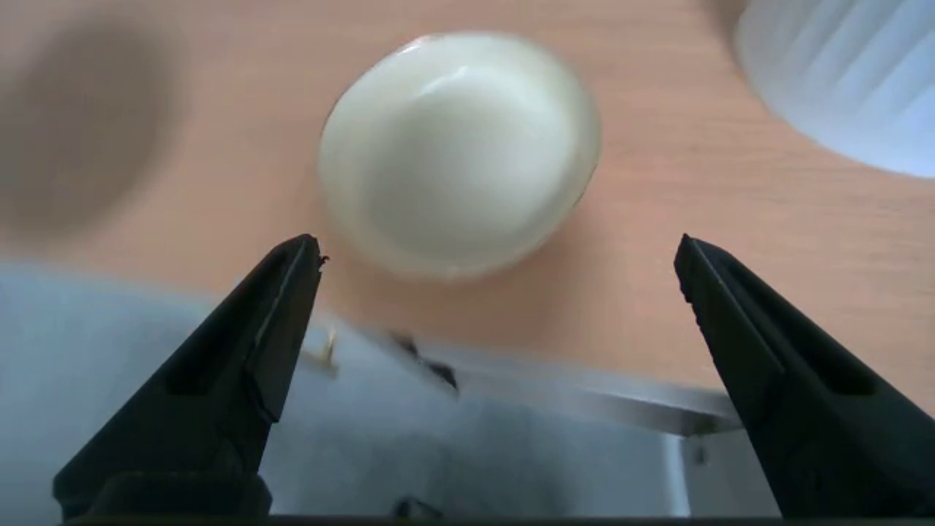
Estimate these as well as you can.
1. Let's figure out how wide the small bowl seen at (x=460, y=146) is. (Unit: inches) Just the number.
5.9
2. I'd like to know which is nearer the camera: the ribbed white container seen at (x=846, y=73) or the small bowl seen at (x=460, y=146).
ribbed white container
